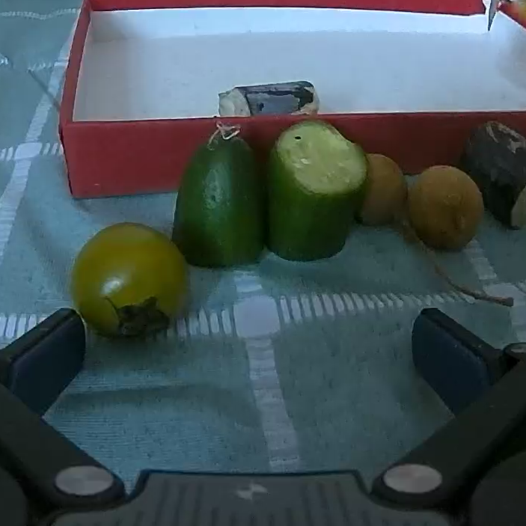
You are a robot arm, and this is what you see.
Operator: Find the round green fruit at (127, 278) in the image. Is the dark chunk to the right or left of it?
Robot: right
Operator: Up or down: where is the dark chunk in the image relative to the round green fruit at (127, 278)?
Robot: up
Operator: Please say whether the round green fruit at (127, 278) is too wide for gripper fingers that open to 7.8 centimetres.
Robot: nope
